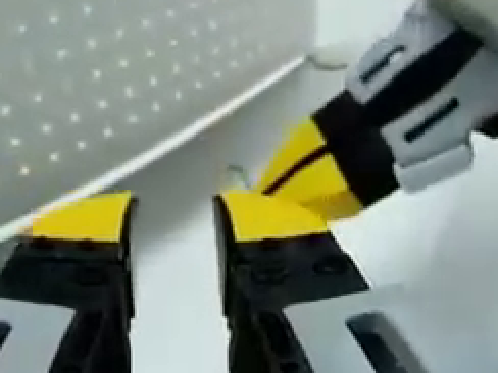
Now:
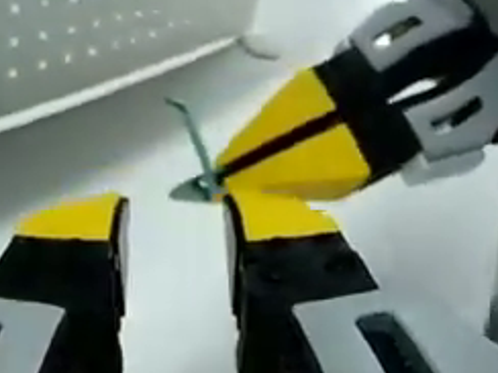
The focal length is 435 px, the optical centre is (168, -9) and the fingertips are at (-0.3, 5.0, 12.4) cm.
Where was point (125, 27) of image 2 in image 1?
[185, 76]
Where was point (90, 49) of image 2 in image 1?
[154, 106]
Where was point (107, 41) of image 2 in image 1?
[169, 94]
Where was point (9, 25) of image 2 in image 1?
[66, 103]
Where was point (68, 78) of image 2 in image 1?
[138, 137]
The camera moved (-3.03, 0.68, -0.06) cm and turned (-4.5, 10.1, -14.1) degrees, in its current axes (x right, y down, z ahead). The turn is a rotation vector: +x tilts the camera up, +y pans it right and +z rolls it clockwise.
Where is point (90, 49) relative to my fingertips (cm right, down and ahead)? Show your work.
Match in image 1: (154, 106)
Lens distortion: small
Corrected for the turn = (154, 106) rotated by (4.5, -10.1, 14.1) degrees = (54, 57)
Disparity in x = 54 − 90 = -36 px
Pixels from centre = 54 − 168 = -114 px
Depth = (focal length × move right − pixels from centre × move ahead) ÷ disparity = (435 × (-3.03) − (-114) × (-0.06)) ÷ (-36) = (-1318.05 − 6.84) ÷ (-36) = -1324.89 ÷ (-36) = 36.8 cm
Right of the camera ≈ -6.7 cm
Down from the camera ≈ 5.1 cm
From the fingertips = (right, down, depth) − fingertips = (-6.7, 5.1, 36.8) − (-0.3, 5.0, 12.4) = (-6.4, 0.1, 24.4) cm
Is that point where the fingertips would close? no
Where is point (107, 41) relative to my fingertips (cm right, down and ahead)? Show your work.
Match in image 1: (169, 94)
Lens distortion: small
Corrected for the turn = (169, 94) rotated by (4.5, -10.1, 14.1) degrees = (72, 48)
Disparity in x = 72 − 107 = -35 px
Pixels from centre = 72 − 168 = -96 px
Depth = (focal length × move right − pixels from centre × move ahead) ÷ disparity = (435 × (-3.03) − (-96) × (-0.06)) ÷ (-35) = (-1318.05 − 5.76) ÷ (-35) = -1323.81 ÷ (-35) = 37.8 cm
Right of the camera = (x − centre x) × depth ÷ focal length = (107 − 168) × 37.8 ÷ 435 = -5.3 cm
Down from the camera = (y − centre y) × depth ÷ focal length = (41 − (-9)) × 37.8 ÷ 435 = 4.3 cm
From the fingertips = (right, down, depth) − fingertips = (-5.3, 4.3, 37.8) − (-0.3, 5.0, 12.4) = (-5.0, -0.7, 25.4) cm
Is that point where the fingertips would close? no
